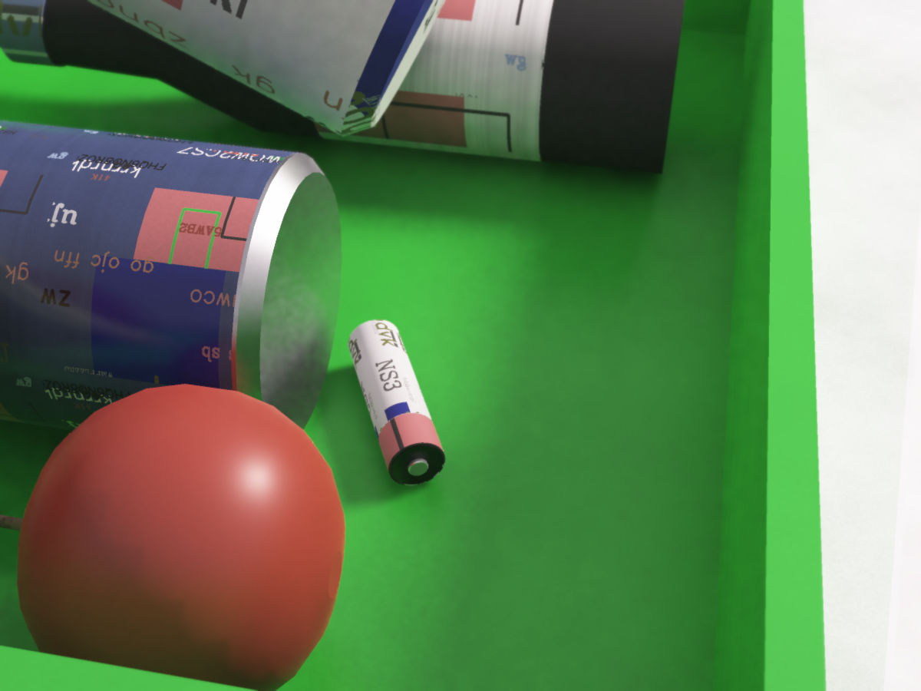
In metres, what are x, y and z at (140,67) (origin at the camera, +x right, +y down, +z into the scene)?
(-0.110, -0.095, 0.427)

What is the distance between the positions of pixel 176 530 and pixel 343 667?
0.066 m

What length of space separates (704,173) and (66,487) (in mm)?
263

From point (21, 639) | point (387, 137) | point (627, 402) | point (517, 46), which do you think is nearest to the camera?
point (21, 639)

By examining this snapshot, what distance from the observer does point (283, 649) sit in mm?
230

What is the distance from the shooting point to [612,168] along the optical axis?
0.412m

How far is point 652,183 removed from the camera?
1.365 ft

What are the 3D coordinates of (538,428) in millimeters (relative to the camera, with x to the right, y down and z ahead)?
(20, 22, 324)

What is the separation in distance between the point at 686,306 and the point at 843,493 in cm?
7.8

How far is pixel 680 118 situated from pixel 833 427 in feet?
0.525

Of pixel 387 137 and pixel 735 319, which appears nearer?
pixel 735 319

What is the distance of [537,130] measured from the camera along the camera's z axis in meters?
0.395

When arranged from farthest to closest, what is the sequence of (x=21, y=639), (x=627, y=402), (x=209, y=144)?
(x=627, y=402) > (x=209, y=144) > (x=21, y=639)

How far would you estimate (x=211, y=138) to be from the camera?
0.438 m

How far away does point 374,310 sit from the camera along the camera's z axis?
362 mm

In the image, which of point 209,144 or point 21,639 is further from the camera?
point 209,144

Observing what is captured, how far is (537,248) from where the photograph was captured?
0.387 m

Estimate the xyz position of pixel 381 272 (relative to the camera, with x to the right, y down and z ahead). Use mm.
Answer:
(-24, -22, 377)

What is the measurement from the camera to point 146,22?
1.090 ft

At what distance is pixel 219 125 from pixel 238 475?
0.810 feet

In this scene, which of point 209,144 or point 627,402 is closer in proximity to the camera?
point 209,144

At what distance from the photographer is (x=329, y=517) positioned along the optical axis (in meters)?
0.240

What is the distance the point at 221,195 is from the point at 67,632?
10.1 cm
